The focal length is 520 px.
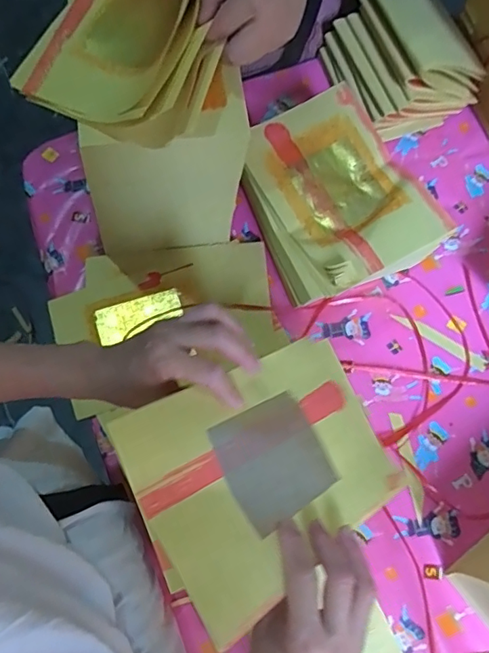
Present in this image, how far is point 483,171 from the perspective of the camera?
72.8 centimetres

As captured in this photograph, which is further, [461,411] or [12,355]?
[461,411]

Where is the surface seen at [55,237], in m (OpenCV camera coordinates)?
(-0.251, -0.117, 0.693)

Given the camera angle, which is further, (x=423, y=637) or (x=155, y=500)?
(x=423, y=637)

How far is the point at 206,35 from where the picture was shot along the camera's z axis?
47.7 centimetres

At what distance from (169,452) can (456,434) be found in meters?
0.40

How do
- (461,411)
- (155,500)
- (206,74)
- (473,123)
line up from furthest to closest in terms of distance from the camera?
(473,123) > (461,411) > (206,74) > (155,500)

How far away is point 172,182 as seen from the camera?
557mm

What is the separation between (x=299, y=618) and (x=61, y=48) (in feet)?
1.78

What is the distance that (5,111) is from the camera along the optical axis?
1.59 metres

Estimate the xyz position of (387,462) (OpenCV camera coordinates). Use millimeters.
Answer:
(130, 124, 473)

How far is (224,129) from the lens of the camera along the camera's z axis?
0.50 metres

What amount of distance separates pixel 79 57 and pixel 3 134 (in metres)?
1.28

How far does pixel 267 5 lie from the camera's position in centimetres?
46.5

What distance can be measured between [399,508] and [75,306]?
46.3 centimetres

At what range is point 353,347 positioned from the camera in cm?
65.2

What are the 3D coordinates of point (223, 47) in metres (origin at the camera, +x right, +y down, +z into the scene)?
(-0.019, -0.251, 0.482)

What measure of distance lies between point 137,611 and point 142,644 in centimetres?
2.4

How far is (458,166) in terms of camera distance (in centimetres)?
73.1

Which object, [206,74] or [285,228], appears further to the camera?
[285,228]

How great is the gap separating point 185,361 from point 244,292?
28.9 centimetres

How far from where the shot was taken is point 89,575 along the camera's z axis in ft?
1.20

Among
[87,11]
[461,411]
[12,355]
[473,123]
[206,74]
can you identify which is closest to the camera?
[12,355]
